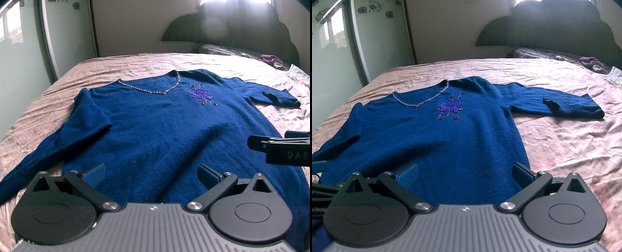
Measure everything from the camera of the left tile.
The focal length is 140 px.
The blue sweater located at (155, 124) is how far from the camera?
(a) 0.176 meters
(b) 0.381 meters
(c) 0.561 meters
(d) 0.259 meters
d
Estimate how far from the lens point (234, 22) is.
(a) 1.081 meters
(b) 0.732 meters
a
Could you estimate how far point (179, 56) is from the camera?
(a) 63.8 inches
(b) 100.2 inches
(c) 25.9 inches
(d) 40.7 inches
c
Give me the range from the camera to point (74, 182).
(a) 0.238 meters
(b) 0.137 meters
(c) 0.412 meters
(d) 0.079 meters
d
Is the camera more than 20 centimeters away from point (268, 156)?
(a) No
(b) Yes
a
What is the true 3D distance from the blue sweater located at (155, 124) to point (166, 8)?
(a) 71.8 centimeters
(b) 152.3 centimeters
b
